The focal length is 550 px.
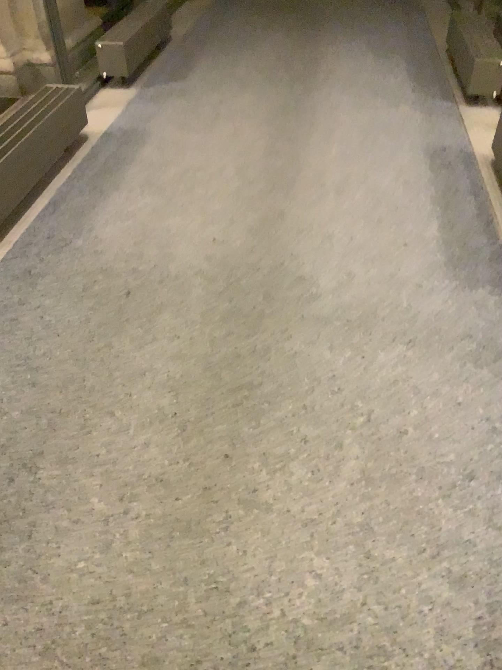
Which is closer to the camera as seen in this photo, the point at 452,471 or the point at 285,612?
the point at 285,612

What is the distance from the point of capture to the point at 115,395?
1798 mm

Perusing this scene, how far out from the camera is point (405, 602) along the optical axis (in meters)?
1.32

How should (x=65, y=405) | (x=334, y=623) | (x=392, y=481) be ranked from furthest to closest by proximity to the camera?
(x=65, y=405), (x=392, y=481), (x=334, y=623)

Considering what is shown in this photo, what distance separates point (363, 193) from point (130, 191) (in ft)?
3.88

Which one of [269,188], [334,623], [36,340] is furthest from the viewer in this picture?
[269,188]

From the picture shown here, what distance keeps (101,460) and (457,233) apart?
1861mm

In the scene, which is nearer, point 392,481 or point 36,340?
point 392,481

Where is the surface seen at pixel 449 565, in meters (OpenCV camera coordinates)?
(0.50, 0.59, 1.38)

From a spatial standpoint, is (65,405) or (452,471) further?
(65,405)

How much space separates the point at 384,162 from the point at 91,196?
160 centimetres

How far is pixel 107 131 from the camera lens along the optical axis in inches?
133

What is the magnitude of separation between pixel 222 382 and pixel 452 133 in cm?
248

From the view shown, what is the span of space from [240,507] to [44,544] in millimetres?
512

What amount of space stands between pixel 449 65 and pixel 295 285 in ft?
8.59

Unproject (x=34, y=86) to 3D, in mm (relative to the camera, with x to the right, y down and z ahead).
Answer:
(-1463, -1634, 3748)

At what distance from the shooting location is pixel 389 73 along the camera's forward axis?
4230 mm

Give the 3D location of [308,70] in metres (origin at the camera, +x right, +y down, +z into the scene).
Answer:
(0.45, -1.99, 4.28)

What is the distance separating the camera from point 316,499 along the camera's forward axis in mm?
1519

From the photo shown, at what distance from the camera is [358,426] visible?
1.71 metres

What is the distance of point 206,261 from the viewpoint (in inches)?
93.1

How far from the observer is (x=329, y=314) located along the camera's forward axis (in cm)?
211

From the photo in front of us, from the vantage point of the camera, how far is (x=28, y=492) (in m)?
1.53
